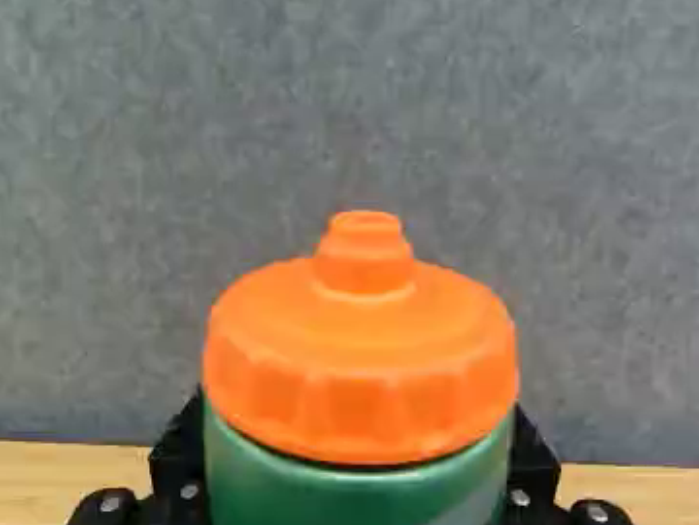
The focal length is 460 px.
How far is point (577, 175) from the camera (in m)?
0.271
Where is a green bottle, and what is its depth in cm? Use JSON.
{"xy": [338, 516], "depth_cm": 8.0}
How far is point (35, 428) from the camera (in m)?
0.358
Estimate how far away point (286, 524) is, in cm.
8.3
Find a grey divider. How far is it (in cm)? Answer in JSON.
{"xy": [57, 69], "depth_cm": 25.2}
